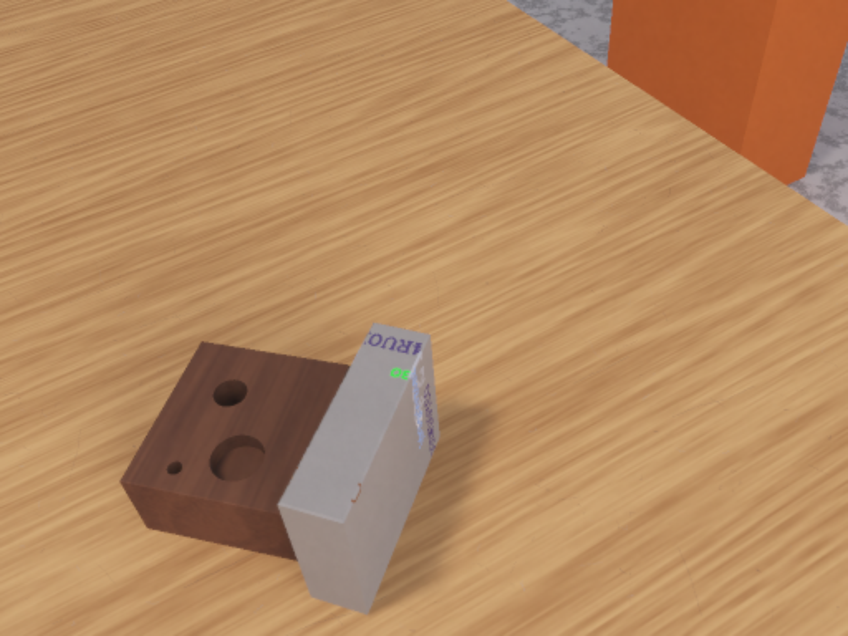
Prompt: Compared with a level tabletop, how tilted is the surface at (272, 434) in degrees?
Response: 0 degrees

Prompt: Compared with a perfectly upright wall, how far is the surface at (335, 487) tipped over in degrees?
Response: 90 degrees

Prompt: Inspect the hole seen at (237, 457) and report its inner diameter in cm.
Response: 2 cm

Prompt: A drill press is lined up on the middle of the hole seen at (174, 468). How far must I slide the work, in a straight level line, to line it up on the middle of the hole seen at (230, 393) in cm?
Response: 4 cm

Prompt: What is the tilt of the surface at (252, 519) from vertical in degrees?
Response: 0 degrees

